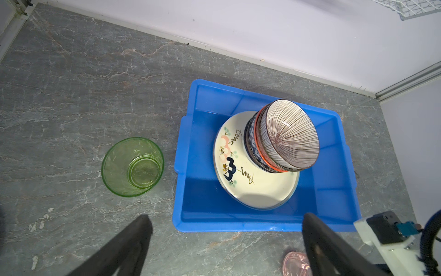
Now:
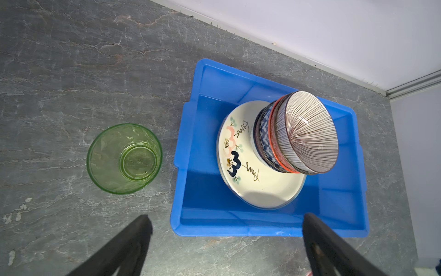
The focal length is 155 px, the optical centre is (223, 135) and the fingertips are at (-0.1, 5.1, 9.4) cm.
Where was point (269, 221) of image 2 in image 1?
[264, 219]
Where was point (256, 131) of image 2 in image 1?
[246, 137]
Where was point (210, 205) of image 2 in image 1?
[210, 209]
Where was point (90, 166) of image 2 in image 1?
[103, 174]
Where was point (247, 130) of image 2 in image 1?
[240, 137]
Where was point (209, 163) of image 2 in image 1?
[207, 170]
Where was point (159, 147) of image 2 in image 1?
[162, 157]
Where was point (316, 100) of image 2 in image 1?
[296, 106]
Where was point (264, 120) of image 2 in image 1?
[251, 127]
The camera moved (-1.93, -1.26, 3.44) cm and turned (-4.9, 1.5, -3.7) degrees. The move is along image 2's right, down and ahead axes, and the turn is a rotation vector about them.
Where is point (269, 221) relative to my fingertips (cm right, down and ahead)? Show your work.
Same point in image 1: (264, 219)
Lens distortion: small
With the camera's turn undone = (264, 219) rotated by (4.9, -1.5, 3.7) degrees = (253, 204)
Parallax in y = 204 - 221 = -17 px
Pixels from centre = 204 - 135 = 69 px
Depth = (focal length × move down - pixels from centre × move ahead) / parallax = (155 × (-1.26) - 69 × 3.44) / (-17) = (-195.3 - 237.36) / (-17) = -432.66 / (-17) = 25.5 cm
Right of the camera ≈ 7.5 cm
Down from the camera ≈ 13.2 cm
From the fingertips = (right, down, depth) - fingertips = (7.5, 13.2, 25.5) - (-0.1, 5.1, 9.4) = (7.6, 8.1, 16.1) cm
If I closed now, would that point be between the fingertips? no
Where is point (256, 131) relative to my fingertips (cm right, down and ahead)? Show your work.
Same point in image 1: (246, 137)
Lens distortion: small
With the camera's turn undone = (246, 137) rotated by (4.9, -1.5, 3.7) degrees = (242, 125)
Parallax in x = 242 - 256 = -14 px
Pixels from centre = 242 - 223 = 19 px
Depth = (focal length × move right - pixels from centre × move ahead) / parallax = (155 × (-1.93) - 19 × 3.44) / (-14) = (-299.15 - 65.36) / (-14) = -364.51 / (-14) = 26.0 cm
Right of the camera = (x - centre x) × depth / focal length = (256 - 223) × 26.0 / 155 = 5.5 cm
Down from the camera = (y - centre y) × depth / focal length = (131 - 135) × 26.0 / 155 = -0.7 cm
From the fingertips = (right, down, depth) - fingertips = (5.5, -0.7, 26.0) - (-0.1, 5.1, 9.4) = (5.6, -5.8, 16.6) cm
If I closed now, would that point be between the fingertips? no
